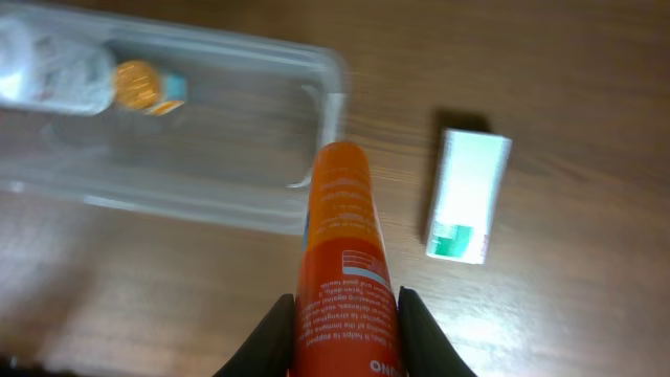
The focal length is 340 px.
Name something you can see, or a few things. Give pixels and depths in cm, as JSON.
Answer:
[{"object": "orange tube", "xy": [340, 251], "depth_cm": 9.4}]

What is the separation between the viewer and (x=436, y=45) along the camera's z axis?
319 millimetres

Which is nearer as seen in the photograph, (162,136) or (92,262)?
(162,136)

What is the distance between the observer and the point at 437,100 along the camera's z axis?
12.88 inches

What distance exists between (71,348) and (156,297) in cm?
12.8

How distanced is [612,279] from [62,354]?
62.0 cm

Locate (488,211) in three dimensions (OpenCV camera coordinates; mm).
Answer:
(145, 22, 313)

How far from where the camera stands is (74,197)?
362mm

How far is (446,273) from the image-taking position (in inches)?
14.03

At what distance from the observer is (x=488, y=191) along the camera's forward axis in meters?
0.310

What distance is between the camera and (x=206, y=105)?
1.111 feet

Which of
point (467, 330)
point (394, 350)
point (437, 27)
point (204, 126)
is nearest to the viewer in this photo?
point (394, 350)

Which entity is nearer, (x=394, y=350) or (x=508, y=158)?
(x=394, y=350)

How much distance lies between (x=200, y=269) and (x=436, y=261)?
0.253 m

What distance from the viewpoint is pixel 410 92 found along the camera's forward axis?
32.8 cm

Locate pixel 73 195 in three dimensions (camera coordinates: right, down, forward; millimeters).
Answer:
(-277, 9, 362)

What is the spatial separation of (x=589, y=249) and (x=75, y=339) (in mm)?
576

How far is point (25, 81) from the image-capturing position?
245 millimetres
